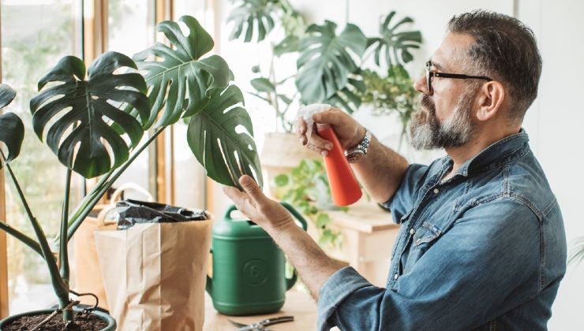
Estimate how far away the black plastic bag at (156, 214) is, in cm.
140.0
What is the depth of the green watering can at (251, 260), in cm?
163.9
